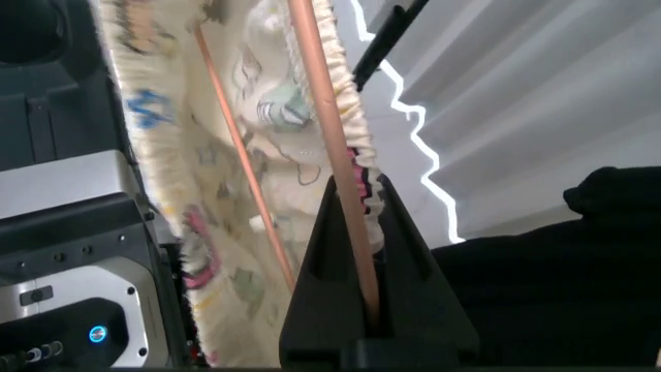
Along the viewing direction, how far away is the point at (402, 102)? In cm, please. A rough figure will do.
138 cm
What's the depth to the point at (411, 123)? In cm, please. A rough figure will do.
134 cm
From this vantage point, how far off is the point at (640, 35)? In cm, please. A rough figure will do.
65 cm
What's the camera depth reading for the point at (610, 29)? In cm, please. A rough figure will do.
69 cm
Let me know the depth of the point at (462, 100). In cm, please. A rough figure will do.
109 cm
What's the distance to the point at (538, 115) from the camera position? In cm, please. A rough figure will do.
86 cm
